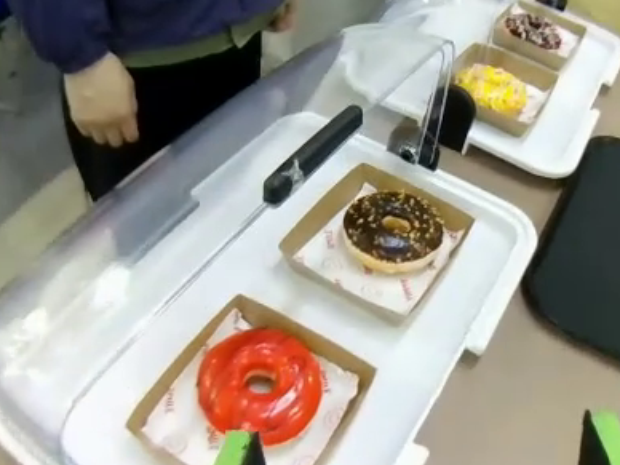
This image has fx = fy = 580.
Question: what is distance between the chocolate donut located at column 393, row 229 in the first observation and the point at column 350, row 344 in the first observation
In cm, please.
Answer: about 11.8 centimeters

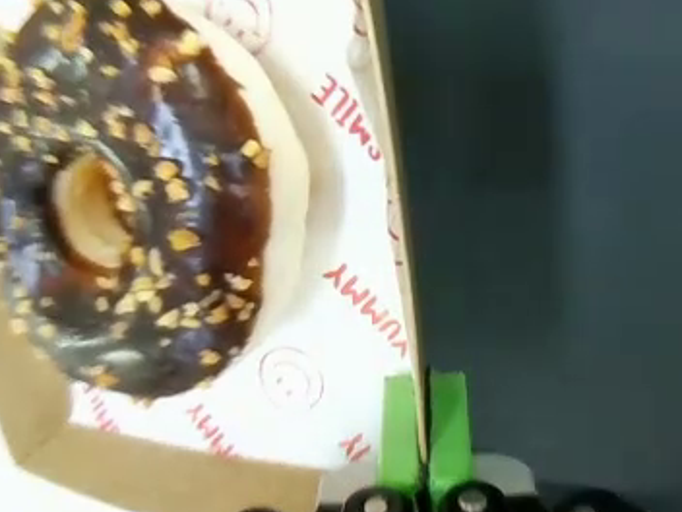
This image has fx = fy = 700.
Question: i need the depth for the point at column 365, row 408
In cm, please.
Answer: about 15.9 centimeters

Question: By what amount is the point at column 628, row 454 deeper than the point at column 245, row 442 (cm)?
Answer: about 5.0 centimeters

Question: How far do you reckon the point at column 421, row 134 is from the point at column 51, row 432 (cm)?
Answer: about 15.3 centimeters

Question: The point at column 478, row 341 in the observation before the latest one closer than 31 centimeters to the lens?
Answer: no

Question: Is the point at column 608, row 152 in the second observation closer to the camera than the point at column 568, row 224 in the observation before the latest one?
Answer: yes

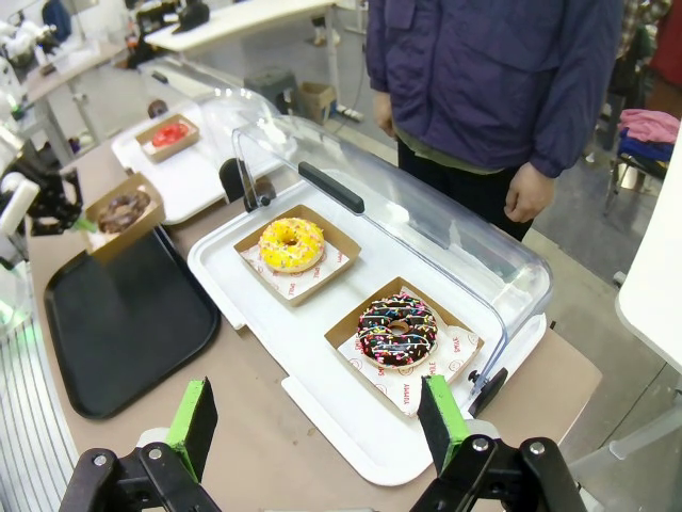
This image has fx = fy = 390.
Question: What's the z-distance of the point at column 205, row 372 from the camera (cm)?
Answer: about 46.1 centimeters

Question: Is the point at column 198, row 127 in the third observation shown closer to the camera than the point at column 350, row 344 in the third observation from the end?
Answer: no

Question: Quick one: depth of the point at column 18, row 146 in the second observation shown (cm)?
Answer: about 13.4 centimeters

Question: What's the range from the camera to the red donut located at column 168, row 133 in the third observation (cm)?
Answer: about 81.1 centimeters

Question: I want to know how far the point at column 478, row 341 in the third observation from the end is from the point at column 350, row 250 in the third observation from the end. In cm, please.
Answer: about 14.1 centimeters

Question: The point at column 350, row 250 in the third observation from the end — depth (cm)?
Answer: about 51.9 centimeters

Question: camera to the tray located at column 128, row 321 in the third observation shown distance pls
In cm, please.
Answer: about 52.1 centimeters

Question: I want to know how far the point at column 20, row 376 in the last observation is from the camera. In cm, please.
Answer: about 58.7 centimeters

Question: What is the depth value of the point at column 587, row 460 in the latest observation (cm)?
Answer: about 84.1 centimeters

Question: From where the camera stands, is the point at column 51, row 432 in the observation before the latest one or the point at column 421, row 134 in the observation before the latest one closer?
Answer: the point at column 51, row 432 in the observation before the latest one

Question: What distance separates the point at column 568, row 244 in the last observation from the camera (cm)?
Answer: about 156.1 centimeters

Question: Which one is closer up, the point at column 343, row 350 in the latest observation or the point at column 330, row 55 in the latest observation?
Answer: the point at column 343, row 350 in the latest observation

